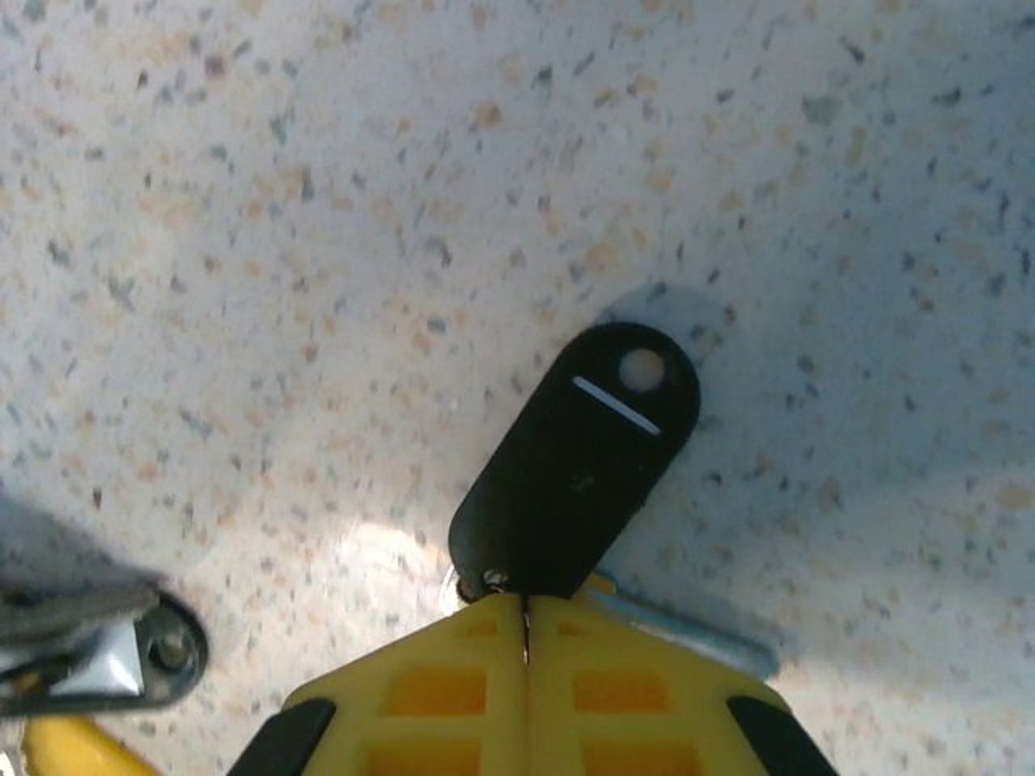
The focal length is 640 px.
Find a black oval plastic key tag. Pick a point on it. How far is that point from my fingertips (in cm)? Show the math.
Where the fingertips would meet: at (529, 629), depth ≈ 9.3 cm
Black oval plastic key tag: at (612, 411), depth ≈ 8.9 cm
Ahead = object depth - fingertip depth = 8.9 - 9.3 = -0.4 cm
Right of the fingertips ≈ 1.2 cm
Down from the fingertips ≈ -3.2 cm
Straight-line distance = √(ahead² + right² + down²) = √((-0.4)² + 1.2² + (-3.2)²) = 3.4 cm
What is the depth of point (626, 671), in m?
0.071
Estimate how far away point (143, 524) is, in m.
0.111
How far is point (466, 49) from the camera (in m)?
0.084
